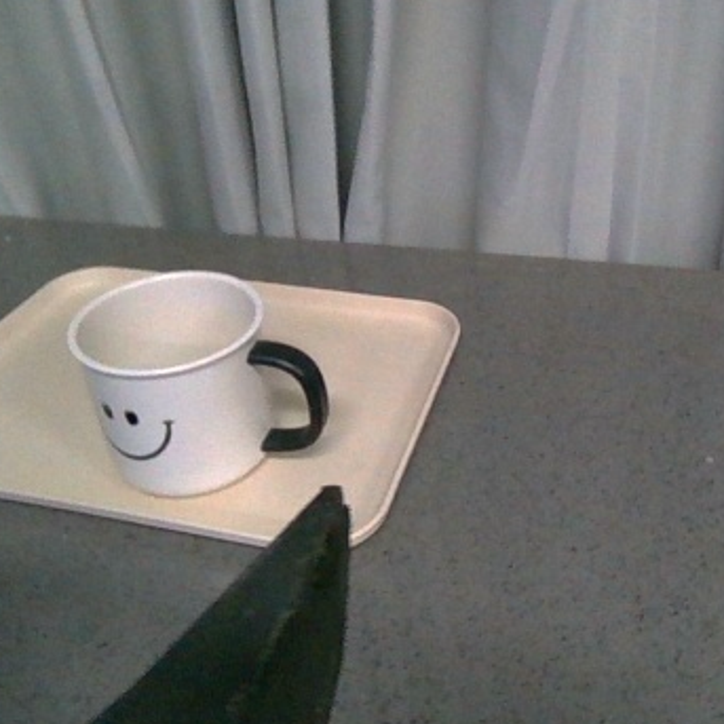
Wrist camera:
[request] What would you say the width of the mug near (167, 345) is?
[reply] Roughly 9.0 centimeters
